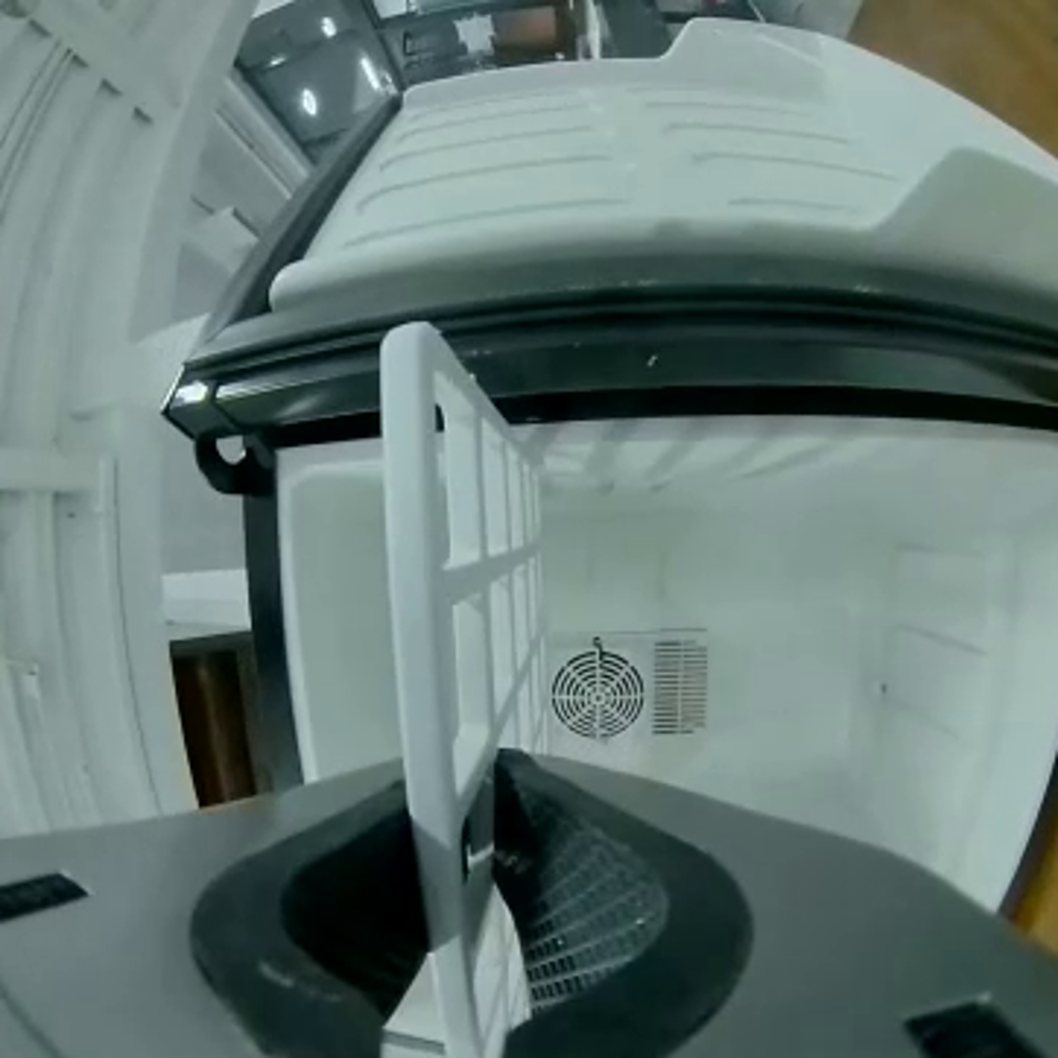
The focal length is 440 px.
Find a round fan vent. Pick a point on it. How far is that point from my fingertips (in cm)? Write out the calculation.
Where the fingertips would meet: at (452, 744), depth ≈ 10.7 cm
Round fan vent: at (594, 688), depth ≈ 38.0 cm
Forward = object depth − fingertip depth = 38.0 − 10.7 = 27.3 cm
Right of the fingertips ≈ 11.1 cm
Down from the fingertips ≈ 8.3 cm
Total distance = √(forward² + right² + down²) = √(27.3² + 11.1² + 8.3²) = 30.6 cm
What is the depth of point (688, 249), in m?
0.12
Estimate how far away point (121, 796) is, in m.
1.32
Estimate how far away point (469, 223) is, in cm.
17.5
